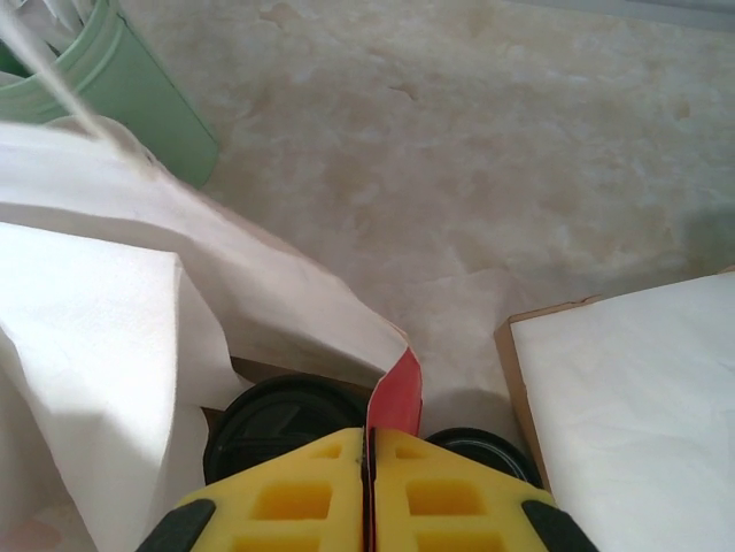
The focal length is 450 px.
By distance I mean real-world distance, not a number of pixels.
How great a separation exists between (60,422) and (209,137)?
0.291m

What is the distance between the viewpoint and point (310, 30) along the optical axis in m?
0.428

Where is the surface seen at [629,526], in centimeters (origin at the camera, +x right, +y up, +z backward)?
(17.0, -15.9, -28.9)

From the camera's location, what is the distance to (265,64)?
42.3cm

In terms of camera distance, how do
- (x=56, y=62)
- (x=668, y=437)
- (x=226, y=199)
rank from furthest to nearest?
1. (x=226, y=199)
2. (x=668, y=437)
3. (x=56, y=62)

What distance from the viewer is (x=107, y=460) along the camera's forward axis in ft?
0.528

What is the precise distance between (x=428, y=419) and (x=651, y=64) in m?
0.345

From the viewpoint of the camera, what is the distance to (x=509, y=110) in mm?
380

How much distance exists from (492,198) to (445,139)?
6.6cm

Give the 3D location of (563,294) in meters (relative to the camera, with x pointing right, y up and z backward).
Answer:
(0.145, -0.010, -0.334)

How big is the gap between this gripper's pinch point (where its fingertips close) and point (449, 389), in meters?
0.243

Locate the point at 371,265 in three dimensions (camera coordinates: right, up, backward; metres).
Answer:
(0.003, 0.012, -0.357)

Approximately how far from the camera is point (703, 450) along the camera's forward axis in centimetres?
29.6

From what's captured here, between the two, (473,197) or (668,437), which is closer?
(668,437)

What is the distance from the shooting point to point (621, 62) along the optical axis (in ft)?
1.246

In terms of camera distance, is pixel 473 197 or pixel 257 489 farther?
pixel 473 197

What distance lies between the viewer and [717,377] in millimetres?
306

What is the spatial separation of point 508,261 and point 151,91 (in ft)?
0.931

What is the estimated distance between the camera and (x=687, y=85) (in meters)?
0.367

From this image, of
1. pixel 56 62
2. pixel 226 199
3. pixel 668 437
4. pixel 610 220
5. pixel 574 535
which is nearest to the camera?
pixel 574 535

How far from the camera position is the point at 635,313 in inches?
12.74

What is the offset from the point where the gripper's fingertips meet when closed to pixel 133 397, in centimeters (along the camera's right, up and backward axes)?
(-8.1, -0.5, -6.1)

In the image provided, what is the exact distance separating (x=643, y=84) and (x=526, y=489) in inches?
16.40

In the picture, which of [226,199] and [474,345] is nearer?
[474,345]

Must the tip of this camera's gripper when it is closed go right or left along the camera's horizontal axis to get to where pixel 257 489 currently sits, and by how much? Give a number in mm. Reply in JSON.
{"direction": "left", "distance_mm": 17}

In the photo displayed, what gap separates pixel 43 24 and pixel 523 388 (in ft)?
1.318

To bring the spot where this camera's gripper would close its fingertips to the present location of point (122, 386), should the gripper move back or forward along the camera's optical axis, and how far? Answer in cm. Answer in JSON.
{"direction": "forward", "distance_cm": 6.0}
